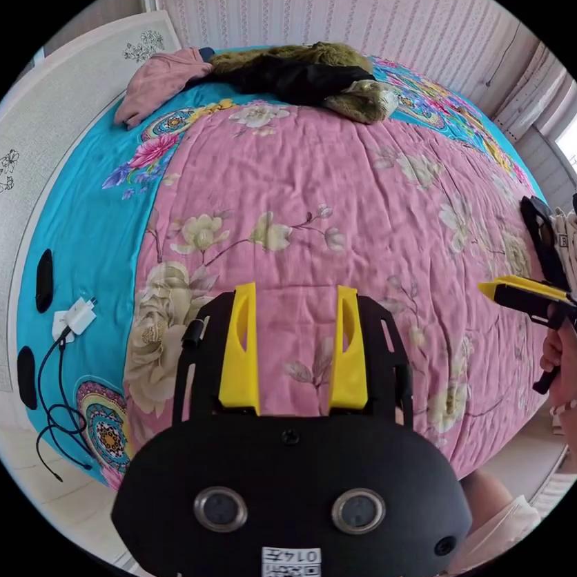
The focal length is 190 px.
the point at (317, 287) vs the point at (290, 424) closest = point at (290, 424)
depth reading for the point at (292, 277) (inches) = 6.4
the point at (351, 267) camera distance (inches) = 6.6
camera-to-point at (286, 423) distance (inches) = 2.0
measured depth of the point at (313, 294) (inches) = 6.3
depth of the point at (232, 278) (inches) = 6.4
